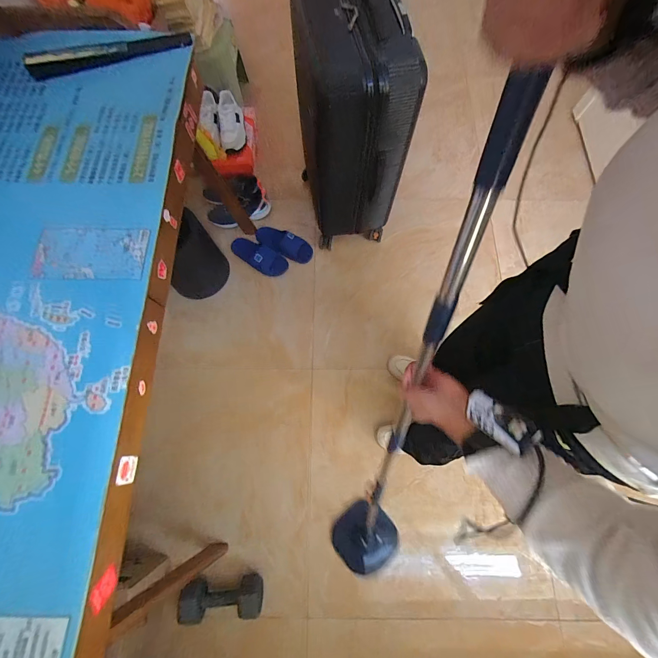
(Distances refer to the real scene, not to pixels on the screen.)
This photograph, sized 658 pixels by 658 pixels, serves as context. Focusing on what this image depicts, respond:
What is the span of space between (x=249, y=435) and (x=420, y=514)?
690 millimetres

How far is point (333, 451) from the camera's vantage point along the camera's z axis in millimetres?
1122

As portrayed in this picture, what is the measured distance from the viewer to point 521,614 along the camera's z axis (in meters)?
1.010

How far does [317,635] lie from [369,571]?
244mm

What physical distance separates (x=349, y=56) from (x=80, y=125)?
2.120 feet

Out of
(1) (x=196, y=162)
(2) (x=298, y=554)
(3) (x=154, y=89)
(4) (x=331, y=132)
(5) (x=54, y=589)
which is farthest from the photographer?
(1) (x=196, y=162)

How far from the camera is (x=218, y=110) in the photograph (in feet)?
4.180

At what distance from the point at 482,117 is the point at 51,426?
2.036 metres

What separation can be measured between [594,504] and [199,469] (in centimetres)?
119.3

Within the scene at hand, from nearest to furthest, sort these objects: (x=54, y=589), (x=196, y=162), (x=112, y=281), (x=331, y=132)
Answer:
1. (x=54, y=589)
2. (x=112, y=281)
3. (x=331, y=132)
4. (x=196, y=162)

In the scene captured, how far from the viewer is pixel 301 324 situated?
1375 millimetres

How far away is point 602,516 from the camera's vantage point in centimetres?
25.3

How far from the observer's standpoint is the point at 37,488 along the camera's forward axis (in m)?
0.422

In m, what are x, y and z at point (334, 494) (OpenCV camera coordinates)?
(0.021, 0.590, 1.106)

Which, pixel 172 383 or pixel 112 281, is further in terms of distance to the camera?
pixel 172 383

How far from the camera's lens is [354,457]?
3.690 feet

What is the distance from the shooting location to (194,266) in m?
1.235

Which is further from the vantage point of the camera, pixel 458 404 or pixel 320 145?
pixel 320 145

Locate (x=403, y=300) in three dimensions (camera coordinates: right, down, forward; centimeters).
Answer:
(31.9, -12.2, 133.8)

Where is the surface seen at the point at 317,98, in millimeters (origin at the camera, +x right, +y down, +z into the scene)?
(-31, -625, 843)

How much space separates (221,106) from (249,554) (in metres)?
1.707

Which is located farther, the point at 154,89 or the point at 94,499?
the point at 154,89

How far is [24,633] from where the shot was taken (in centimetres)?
37.5
